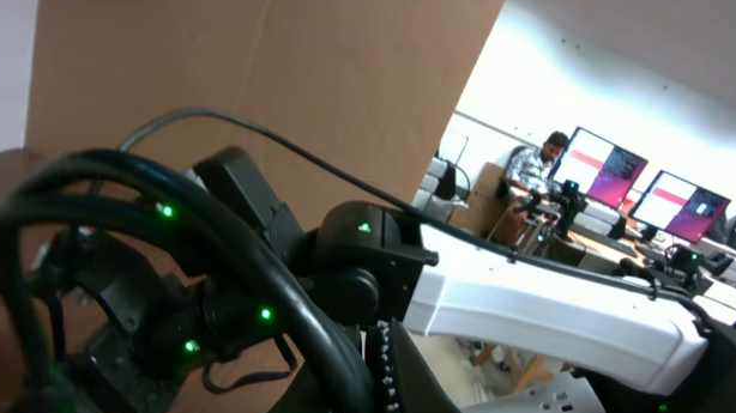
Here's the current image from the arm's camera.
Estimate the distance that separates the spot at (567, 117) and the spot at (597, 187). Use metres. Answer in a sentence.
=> The spot at (597, 187) lies at a distance from the spot at (567, 117) of about 1.455 meters.
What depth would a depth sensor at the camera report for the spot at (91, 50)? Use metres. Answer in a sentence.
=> The picture puts the spot at (91, 50) at a depth of 0.763 meters.
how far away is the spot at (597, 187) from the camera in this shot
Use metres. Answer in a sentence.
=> The estimated depth of the spot at (597, 187) from the camera is 2.492 meters.
